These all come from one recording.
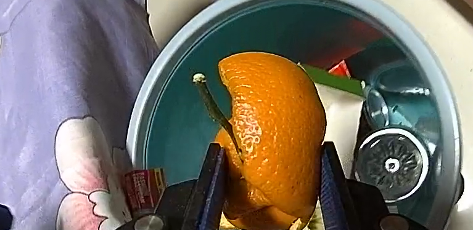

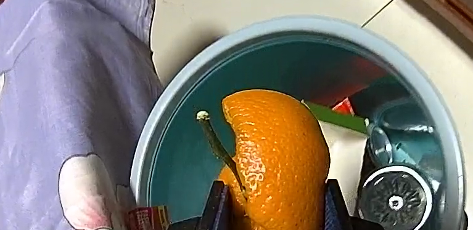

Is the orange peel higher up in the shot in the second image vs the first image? No.
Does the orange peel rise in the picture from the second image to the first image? Yes.
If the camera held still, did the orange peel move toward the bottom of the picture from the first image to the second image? Yes.
